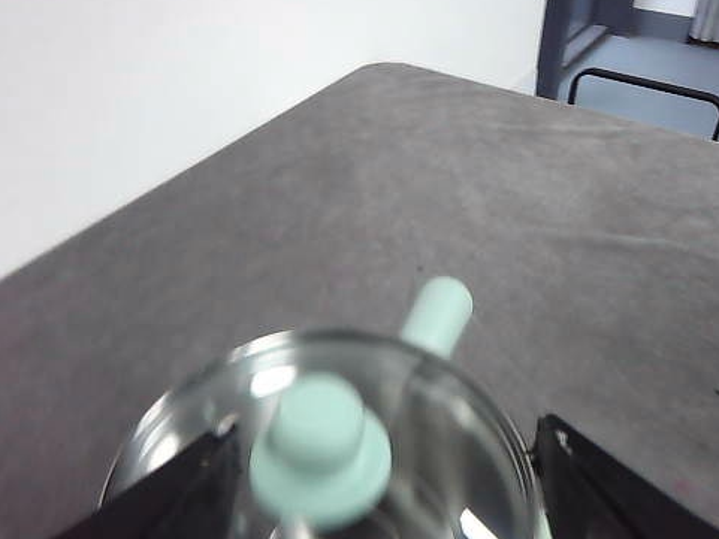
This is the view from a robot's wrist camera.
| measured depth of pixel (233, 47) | 0.724 metres |
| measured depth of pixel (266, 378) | 0.314 metres |
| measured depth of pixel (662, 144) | 0.745 metres |
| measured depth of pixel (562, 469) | 0.101 metres |
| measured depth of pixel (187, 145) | 0.719 metres |
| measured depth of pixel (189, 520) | 0.098 metres |
